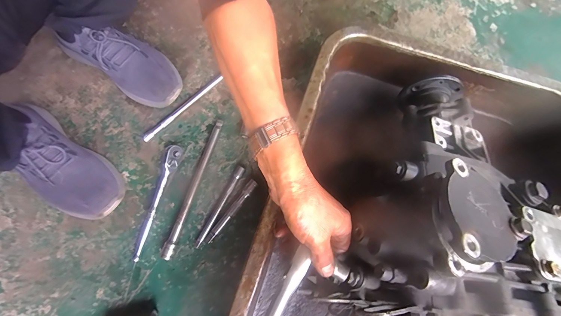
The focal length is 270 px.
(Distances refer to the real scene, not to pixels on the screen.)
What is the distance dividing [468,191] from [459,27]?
0.523m

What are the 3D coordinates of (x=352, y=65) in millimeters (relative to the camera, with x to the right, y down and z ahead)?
(140, -180, 518)

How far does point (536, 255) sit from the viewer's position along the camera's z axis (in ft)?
0.876

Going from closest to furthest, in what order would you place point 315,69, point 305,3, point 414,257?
point 414,257 → point 315,69 → point 305,3

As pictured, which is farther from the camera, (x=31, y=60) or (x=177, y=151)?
(x=31, y=60)

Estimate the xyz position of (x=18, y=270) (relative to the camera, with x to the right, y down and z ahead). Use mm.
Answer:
(-419, 179, 425)

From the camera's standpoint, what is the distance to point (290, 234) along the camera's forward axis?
1.459 feet

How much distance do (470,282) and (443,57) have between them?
0.351 metres

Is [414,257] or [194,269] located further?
[194,269]

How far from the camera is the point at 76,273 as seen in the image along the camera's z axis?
1.398ft

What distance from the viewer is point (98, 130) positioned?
1.618 ft

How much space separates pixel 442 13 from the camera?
0.584m

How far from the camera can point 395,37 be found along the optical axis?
43.8 centimetres

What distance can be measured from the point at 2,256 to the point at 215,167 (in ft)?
1.197

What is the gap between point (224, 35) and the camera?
250mm

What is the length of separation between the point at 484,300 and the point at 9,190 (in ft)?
2.273

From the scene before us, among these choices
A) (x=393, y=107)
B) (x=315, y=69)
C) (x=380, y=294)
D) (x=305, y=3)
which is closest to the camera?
(x=380, y=294)

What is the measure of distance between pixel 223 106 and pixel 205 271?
295 millimetres

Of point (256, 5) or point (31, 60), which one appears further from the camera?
point (31, 60)

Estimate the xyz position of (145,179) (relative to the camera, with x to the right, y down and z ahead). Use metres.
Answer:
(-0.239, 0.039, 0.471)

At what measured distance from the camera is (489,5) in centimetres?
59.4

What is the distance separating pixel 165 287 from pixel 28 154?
11.10 inches

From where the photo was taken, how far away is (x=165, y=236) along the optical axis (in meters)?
0.445
